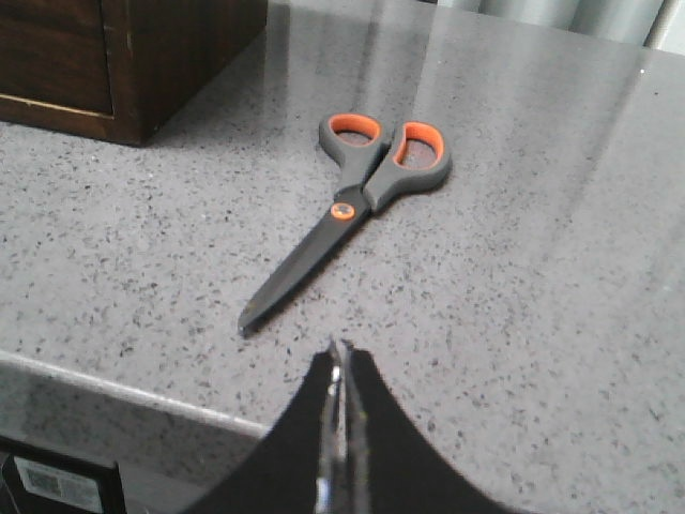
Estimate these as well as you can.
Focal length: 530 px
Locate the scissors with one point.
column 358, row 202
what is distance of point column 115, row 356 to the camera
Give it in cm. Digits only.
16.7
